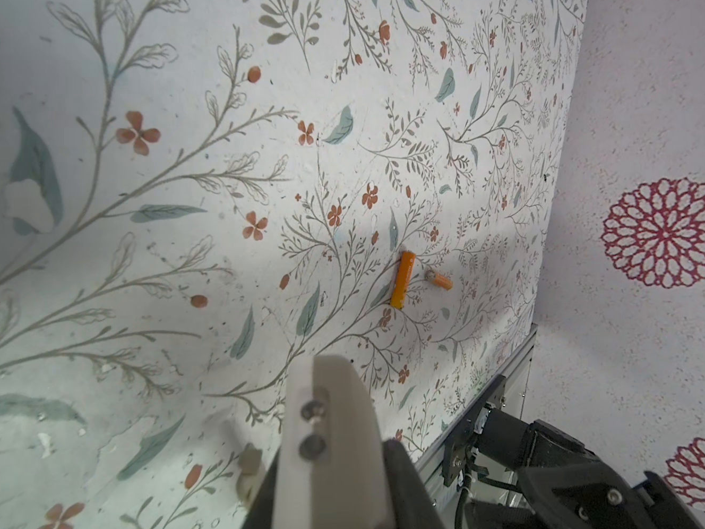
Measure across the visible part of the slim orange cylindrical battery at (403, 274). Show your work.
Actual size ≈ 4.3 cm
Edge pixels: (396, 308), (409, 252)
Size in pixels = √((409 − 396)² + (308 − 252)²) = 57 px
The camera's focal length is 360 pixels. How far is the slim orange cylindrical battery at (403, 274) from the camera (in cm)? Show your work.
Depth = focal length × actual size ÷ size in pixels = 360 × 4.3 ÷ 57 = 27.2 cm
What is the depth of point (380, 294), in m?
0.274
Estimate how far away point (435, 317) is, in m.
0.356
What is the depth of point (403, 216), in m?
0.277
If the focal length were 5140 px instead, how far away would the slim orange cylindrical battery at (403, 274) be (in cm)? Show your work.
Depth = focal length × actual size ÷ size in pixels = 5140 × 4.3 ÷ 57 = 387.8 cm
